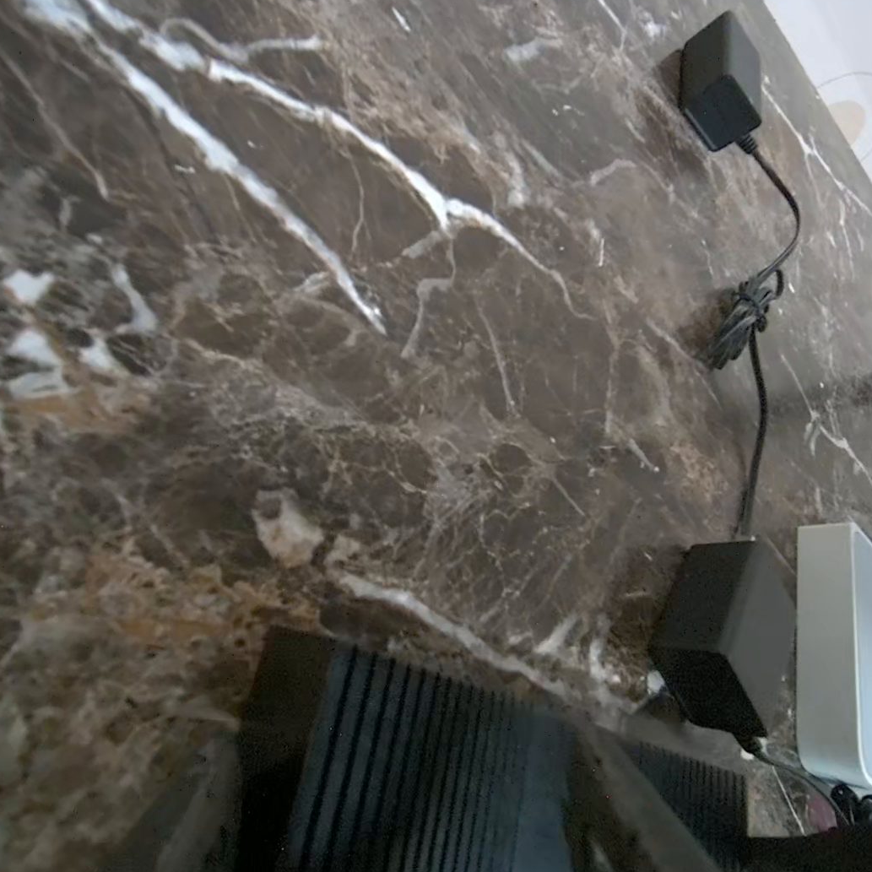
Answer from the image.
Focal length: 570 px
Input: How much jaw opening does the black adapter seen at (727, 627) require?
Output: roughly 4.4 centimeters
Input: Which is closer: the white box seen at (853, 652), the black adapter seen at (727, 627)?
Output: the black adapter
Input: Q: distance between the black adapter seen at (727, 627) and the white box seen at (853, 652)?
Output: roughly 11.0 centimeters
